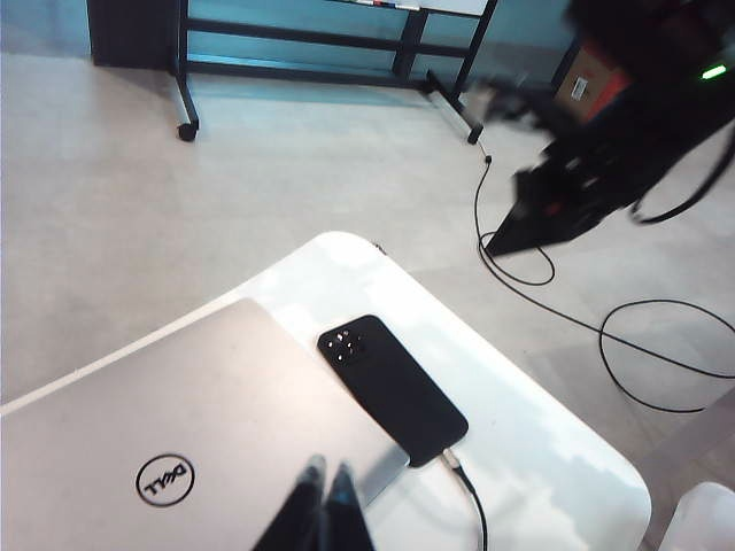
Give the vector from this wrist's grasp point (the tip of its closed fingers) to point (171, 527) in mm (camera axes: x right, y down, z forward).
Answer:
(-134, 137, 271)

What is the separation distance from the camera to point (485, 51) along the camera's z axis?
2724 millimetres

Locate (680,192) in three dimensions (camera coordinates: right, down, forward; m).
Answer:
(1.522, -0.425, 2.633)

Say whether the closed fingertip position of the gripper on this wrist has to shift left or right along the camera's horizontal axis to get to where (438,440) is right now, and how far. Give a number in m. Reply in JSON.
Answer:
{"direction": "right", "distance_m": 0.065}

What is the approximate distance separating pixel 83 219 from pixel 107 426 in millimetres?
1280

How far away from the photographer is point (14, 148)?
1.612 m

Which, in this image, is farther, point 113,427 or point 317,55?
point 317,55

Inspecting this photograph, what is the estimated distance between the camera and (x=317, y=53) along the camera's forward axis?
240.5cm

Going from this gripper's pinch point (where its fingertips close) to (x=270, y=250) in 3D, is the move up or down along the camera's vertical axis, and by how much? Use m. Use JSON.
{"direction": "up", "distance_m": 0.118}

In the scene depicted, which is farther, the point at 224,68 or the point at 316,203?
the point at 224,68

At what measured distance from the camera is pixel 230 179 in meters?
1.788

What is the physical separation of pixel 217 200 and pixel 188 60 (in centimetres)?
86.2

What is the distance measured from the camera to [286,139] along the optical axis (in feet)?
6.760

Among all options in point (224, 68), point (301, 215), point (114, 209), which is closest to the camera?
point (114, 209)

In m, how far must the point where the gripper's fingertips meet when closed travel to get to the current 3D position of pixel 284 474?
0.345

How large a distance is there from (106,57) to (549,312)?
6.403ft

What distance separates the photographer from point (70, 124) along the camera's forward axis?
176.9 cm

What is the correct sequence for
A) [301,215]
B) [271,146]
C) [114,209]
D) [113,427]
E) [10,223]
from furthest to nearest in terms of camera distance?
[271,146], [301,215], [114,209], [10,223], [113,427]

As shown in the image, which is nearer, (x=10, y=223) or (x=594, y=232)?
(x=10, y=223)

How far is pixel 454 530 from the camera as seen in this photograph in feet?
1.436

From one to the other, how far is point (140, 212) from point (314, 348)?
124.4 cm

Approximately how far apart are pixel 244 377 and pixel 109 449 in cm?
11.6

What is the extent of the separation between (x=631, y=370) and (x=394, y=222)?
90.4 centimetres

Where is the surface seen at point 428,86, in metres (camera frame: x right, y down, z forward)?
(0.267, -0.983, 2.698)

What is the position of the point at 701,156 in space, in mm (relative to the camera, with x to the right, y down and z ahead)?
(1891, -703, 3060)

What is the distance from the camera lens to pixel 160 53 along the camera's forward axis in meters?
2.130

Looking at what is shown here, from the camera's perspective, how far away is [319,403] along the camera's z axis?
466mm
